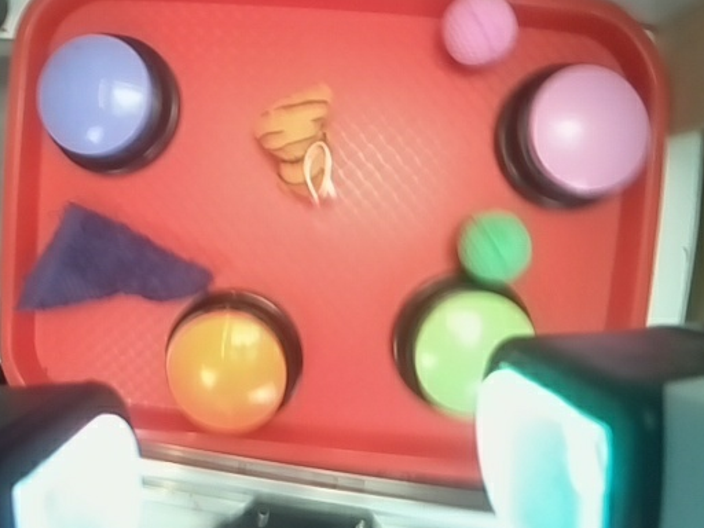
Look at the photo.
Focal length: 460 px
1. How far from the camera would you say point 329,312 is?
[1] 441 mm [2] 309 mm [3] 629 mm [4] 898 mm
[2] 309 mm
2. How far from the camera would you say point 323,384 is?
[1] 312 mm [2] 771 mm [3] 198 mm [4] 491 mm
[1] 312 mm
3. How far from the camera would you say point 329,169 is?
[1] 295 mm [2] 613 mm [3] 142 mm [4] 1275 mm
[1] 295 mm
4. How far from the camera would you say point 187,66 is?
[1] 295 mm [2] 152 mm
[1] 295 mm
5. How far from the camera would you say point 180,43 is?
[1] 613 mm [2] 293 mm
[2] 293 mm
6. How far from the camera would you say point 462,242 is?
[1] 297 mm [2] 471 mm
[1] 297 mm
